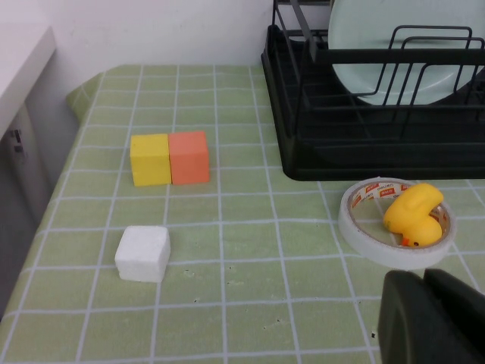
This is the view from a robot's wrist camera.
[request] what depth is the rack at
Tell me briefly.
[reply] Close to 0.478m.
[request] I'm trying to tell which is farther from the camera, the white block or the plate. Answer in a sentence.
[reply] I'd go with the plate.
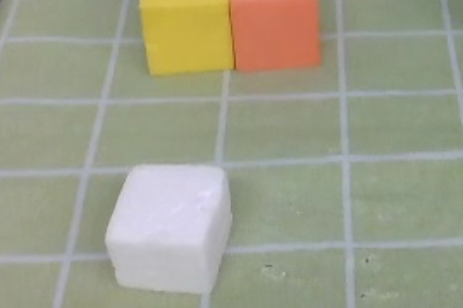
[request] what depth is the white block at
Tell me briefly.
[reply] Close to 0.352m.
